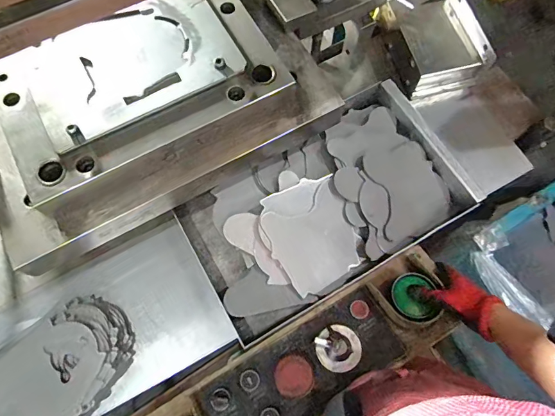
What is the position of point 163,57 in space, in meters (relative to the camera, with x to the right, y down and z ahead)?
(-0.138, -0.183, 0.487)

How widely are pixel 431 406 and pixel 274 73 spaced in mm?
377

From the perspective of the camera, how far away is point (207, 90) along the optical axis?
471 mm

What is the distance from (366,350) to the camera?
641 mm

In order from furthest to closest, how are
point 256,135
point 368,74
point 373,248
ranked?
point 368,74, point 373,248, point 256,135

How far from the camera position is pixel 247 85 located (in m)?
0.48

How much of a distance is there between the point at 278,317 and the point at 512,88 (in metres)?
0.57

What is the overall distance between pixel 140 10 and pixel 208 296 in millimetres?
394

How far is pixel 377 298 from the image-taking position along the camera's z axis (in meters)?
0.66

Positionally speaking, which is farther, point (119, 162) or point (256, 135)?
point (256, 135)

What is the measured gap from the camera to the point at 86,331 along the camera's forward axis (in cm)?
52.9

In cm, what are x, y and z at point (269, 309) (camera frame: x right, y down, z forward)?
(-1.1, 13.9, 56.4)

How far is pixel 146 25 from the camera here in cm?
50.1

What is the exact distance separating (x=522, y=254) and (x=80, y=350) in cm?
106.8

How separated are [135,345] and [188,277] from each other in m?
0.12

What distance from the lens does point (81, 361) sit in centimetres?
52.3

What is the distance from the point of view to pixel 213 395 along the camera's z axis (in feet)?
2.02

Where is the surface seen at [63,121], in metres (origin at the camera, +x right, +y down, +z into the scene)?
(-0.239, -0.098, 0.453)

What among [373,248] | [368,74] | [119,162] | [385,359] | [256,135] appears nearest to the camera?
[119,162]

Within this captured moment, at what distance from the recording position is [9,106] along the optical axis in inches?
18.27

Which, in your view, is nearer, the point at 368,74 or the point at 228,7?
the point at 228,7

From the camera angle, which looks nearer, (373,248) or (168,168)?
(168,168)

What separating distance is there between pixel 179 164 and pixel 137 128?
0.06 m
